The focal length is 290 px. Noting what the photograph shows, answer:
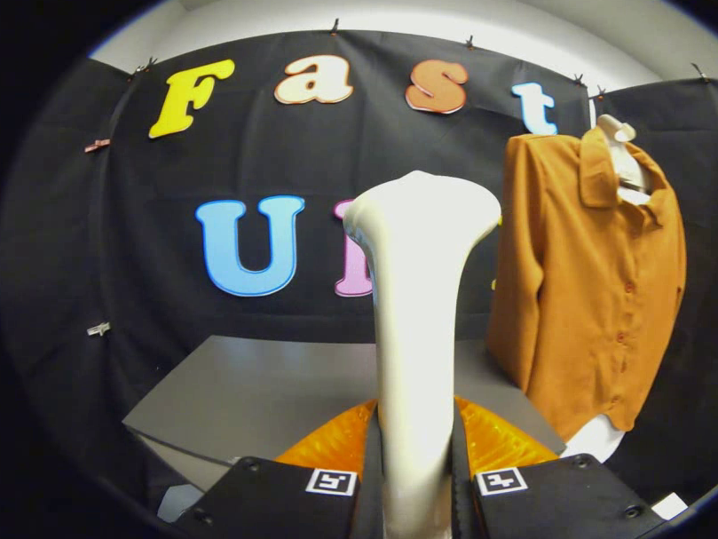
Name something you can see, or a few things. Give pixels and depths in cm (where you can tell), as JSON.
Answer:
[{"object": "orange button-up shirt", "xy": [590, 281], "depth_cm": 30.7}, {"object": "grey table", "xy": [262, 388], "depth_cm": 35.6}, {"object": "white dress form", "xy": [615, 135], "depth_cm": 27.9}, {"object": "white garment steamer", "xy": [417, 317], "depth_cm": 11.1}, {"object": "small white card", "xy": [670, 505]}]

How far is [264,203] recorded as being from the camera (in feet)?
2.50

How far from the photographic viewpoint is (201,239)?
757mm

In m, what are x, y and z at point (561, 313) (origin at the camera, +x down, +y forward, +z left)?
(0.067, 0.309, -0.261)

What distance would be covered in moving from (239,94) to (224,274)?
62.6 cm

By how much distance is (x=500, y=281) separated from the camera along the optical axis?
36.3 cm

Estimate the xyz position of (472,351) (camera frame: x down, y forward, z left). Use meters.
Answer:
(0.160, 0.445, -0.187)

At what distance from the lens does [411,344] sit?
0.11 meters

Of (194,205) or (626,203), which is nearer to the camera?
(626,203)

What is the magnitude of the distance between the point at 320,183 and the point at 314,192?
0.03m

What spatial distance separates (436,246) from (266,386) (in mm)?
354

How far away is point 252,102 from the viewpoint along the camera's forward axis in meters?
0.69

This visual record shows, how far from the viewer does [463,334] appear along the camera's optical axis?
833 mm

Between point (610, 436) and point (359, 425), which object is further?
point (610, 436)

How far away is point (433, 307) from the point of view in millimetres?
112

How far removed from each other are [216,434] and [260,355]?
199 millimetres

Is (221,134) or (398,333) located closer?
(398,333)

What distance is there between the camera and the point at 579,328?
312 millimetres
